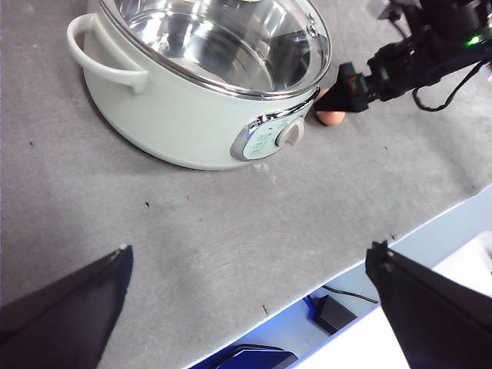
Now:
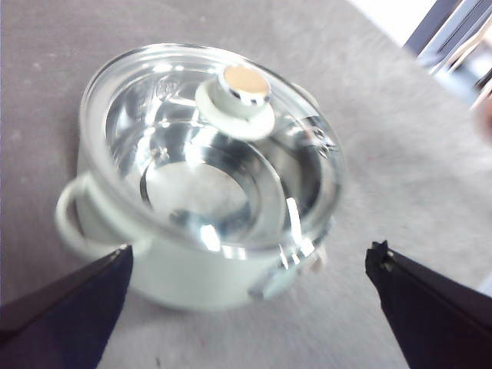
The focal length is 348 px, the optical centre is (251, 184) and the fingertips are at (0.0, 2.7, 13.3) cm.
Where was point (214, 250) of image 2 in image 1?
[204, 83]
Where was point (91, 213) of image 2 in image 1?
[98, 46]
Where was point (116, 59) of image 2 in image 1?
out of view
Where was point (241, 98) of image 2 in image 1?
out of view
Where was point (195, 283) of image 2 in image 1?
[186, 126]
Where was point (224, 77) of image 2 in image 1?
out of view
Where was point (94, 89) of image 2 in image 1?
out of view
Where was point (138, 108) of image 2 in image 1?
out of view
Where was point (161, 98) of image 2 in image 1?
out of view
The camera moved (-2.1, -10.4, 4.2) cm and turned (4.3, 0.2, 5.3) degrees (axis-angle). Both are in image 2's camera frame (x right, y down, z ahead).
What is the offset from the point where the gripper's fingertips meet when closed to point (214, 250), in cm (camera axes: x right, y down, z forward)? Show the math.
Same point in image 1: (204, 83)
Lens distortion: small
Corrected for the turn = (204, 83) rotated by (-4.3, -0.2, -5.3) degrees = (196, 115)
Parallax in y = 115 - 250 = -135 px
Pixels from centre = 115 - 184 = -69 px
Depth = (focal length · move down - pixels from centre · move ahead) / parallax = (348 · (-10.4) - (-69) · 4.2) / (-135) = (-3619.2 - (-289.8)) / (-135) = -3329.4 / (-135) = 24.7 cm
Right of the camera = (x - centre x) · depth / focal length = (214 - 251) · 24.7 / 348 = -2.6 cm
Down from the camera = (y - centre y) · depth / focal length = (250 - 184) · 24.7 / 348 = 4.7 cm
Offset = (right, down, depth) - fingertips = (-2.6, 4.7, 24.7) - (0.0, 2.7, 13.3) = (-2.6, 2.0, 11.4) cm
Would closing now pinch that exact spot? no
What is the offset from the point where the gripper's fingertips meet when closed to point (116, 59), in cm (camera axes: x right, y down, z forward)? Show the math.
Same point in image 1: out of view, so can't triangulate
Depth ≈ 32.3 cm
Right of the camera ≈ -12.4 cm
Down from the camera ≈ -11.5 cm
Offset = (right, down, depth) - fingertips = (-12.4, -11.5, 32.3) - (0.0, 2.7, 13.3) = (-12.4, -14.2, 19.0) cm
Would closing now pinch that exact spot? no
